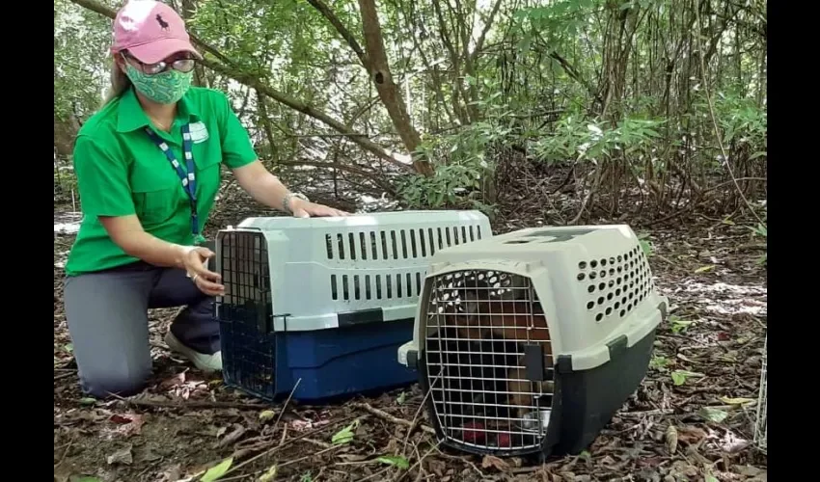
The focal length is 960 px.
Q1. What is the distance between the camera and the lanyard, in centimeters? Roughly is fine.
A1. approx. 212 cm

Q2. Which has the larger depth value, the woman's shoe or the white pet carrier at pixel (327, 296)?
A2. the woman's shoe

